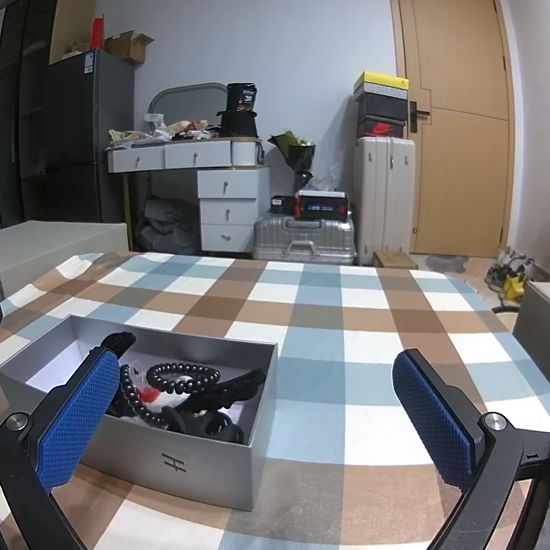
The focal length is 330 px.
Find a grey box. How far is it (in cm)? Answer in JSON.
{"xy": [200, 470], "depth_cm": 13.7}
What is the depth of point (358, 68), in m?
1.773
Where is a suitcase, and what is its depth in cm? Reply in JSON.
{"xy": [288, 239], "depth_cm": 147.5}
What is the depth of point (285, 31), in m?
1.782
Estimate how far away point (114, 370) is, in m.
0.100
